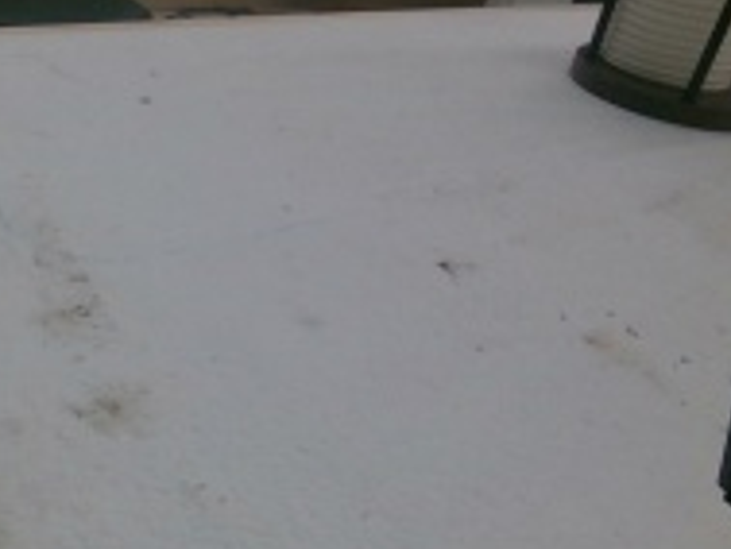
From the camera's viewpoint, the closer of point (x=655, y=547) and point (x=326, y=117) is point (x=655, y=547).
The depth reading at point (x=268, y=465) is 17.9 centimeters.
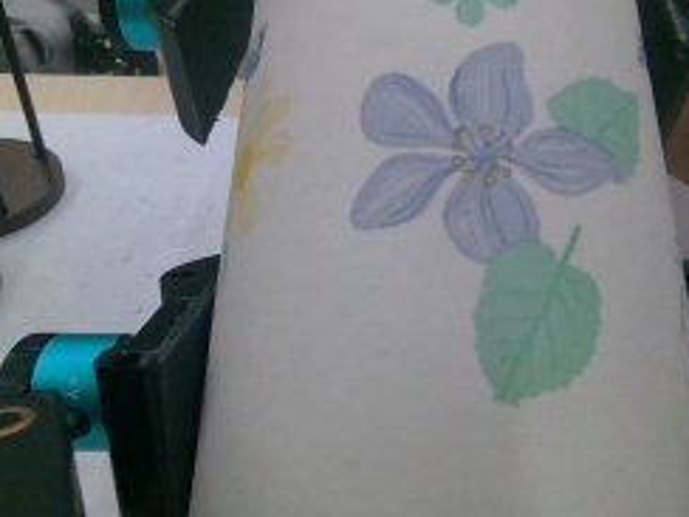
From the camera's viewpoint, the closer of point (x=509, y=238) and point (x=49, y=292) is point (x=509, y=238).
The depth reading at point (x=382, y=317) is 6.2 centimeters.
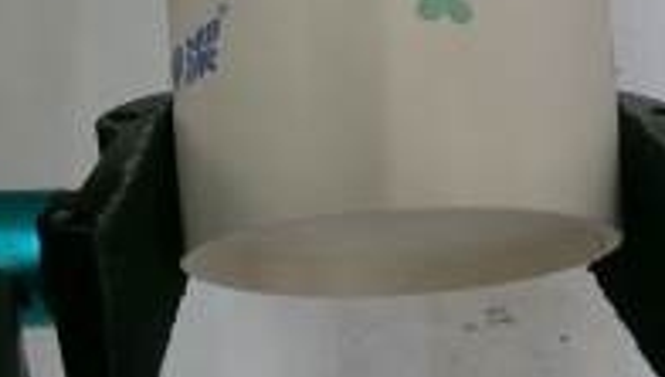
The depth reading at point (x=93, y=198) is 7.2 centimeters.
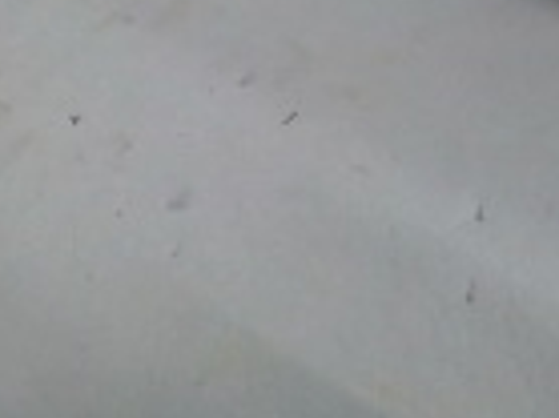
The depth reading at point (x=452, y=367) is 14.5 centimeters.
